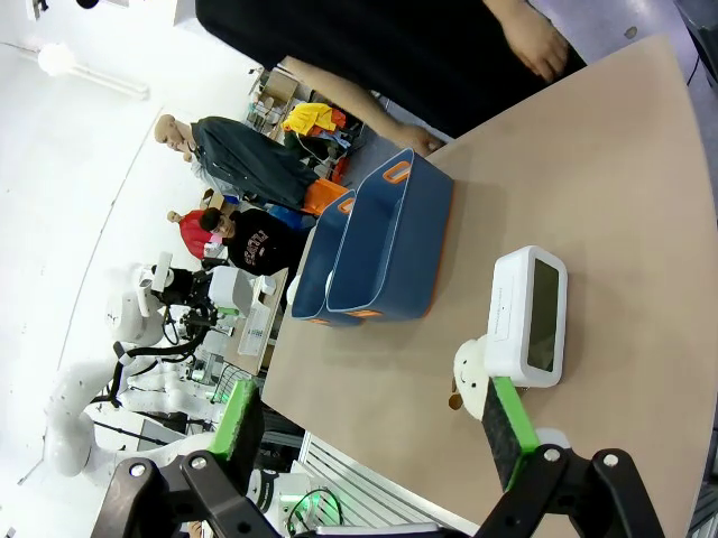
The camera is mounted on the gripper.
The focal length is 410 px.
Find the distance between pixel 679,275 and the camera. Measure in feet. A rough figure will do. Write numbers in words.
one foot

Let me check the distance from pixel 319,393 to pixel 28,345. Measure in feet. A rough figure will do. Write numbers in words.
sixteen feet

What is the distance between the camera and pixel 274,169 in feet? A rough figure will do. Write numbers in words.
seven feet

What's the distance between pixel 274,169 and pixel 140,84 in feet? A rough figure will do. Write numbers in words.
twelve feet

I'm wondering how far pixel 679,275 is from pixel 77,127. Measure in feet. A rough figure will do. Write numbers in words.
nineteen feet

Need the camera-distance difference: pixel 140,84 minus pixel 297,165. Measure in feet. A rough figure will do. Write numbers in words.
seven feet

distance from camera to pixel 319,393 in feet? A rough figure will do. Write numbers in words.
three feet

Find the depth of pixel 28,345. Measure in feet. A rough figure will do. Write numbers in words.
twelve feet

